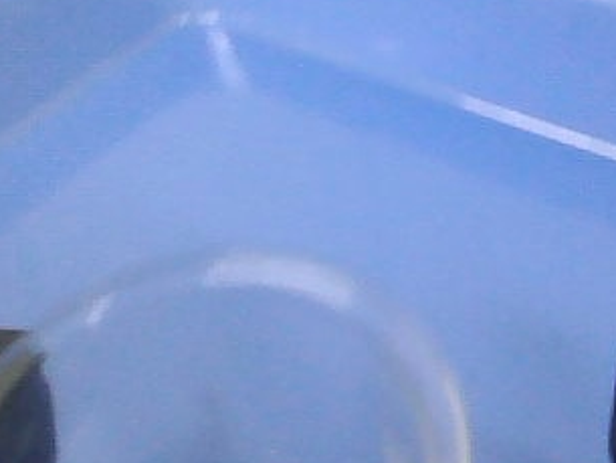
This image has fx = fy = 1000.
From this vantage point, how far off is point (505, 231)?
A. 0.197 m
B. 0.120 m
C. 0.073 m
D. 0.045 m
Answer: A
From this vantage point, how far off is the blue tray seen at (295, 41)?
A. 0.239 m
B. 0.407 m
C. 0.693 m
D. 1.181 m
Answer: A
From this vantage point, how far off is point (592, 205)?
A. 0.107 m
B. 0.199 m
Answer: B
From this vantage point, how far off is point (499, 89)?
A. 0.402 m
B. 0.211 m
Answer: B
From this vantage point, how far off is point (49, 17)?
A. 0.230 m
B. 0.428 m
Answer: A
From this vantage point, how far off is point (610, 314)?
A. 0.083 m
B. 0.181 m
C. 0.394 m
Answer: B
